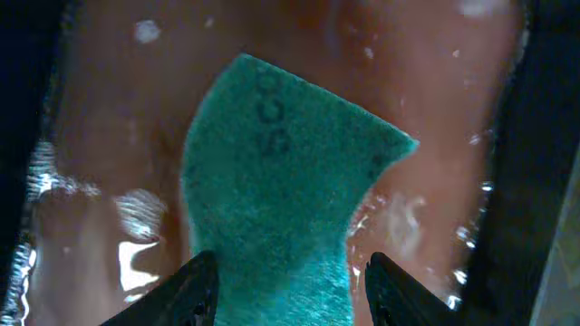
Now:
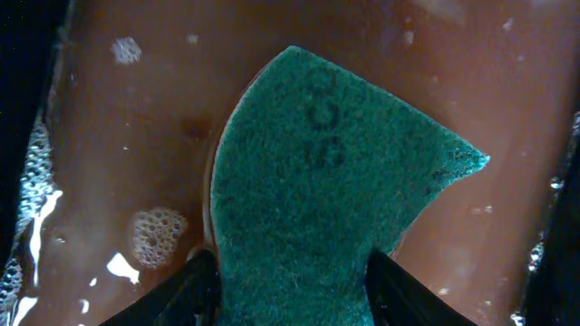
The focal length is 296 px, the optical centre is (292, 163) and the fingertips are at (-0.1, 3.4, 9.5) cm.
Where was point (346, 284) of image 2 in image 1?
[298, 256]
